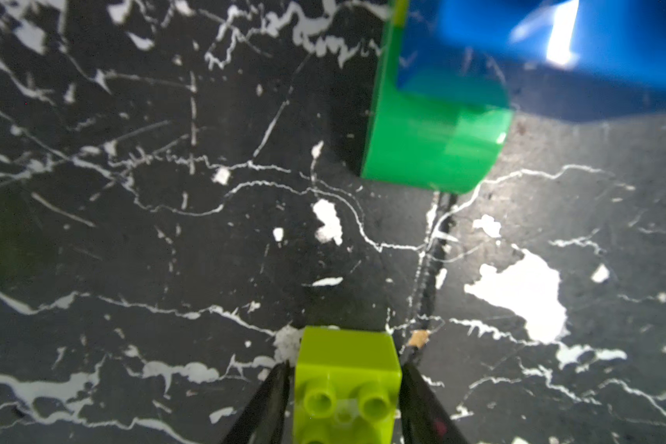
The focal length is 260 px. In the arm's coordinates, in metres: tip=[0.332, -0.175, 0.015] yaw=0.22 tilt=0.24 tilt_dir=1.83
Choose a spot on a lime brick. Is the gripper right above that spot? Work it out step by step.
Lime brick: at (347, 390)
Going straight down, the gripper lands at: (346, 378)
Gap right in the picture ≈ 0.001 m
Gap up in the picture ≈ 0.008 m, after correcting for the viewing angle (in raw pixels, the point is below the landing spot)
Picture right, in the arm's axes = (cos(yaw), sin(yaw)) = (cos(0.22), sin(0.22)) = (0.976, 0.218)
Picture up, in the arm's axes = (-sin(yaw), cos(yaw)) = (-0.218, 0.976)
Move = gap right × picture right + gap up × picture up = 0.001 × (0.976, 0.218) + 0.008 × (-0.218, 0.976) = (-0.001, 0.008) m
Target = tip + move = (0.332, -0.175) + (-0.001, 0.008) = (0.331, -0.167) m
Distance to move = √((-0.001)² + 0.008²) = 0.008 m
Lined up (within 0.02 m)? 0.008 < 0.02, so yes
